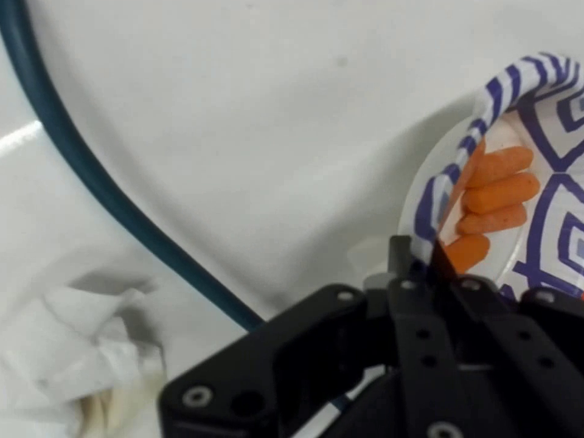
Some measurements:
Question: Could you estimate how far the paper bowl @ (564,194) is from the camera?
Answer: Somewhere near 202mm.

Question: Figure out whether the surface at (342,281) or the baby carrots @ (505,191) is nearer the camera.
Answer: The baby carrots @ (505,191) is the nearer one.

Question: For this image, is the surface at (380,174) less than 400mm away from the camera?
Answer: Yes

Question: Find the distance between the surface at (227,239) and the camera.
Answer: 205mm.

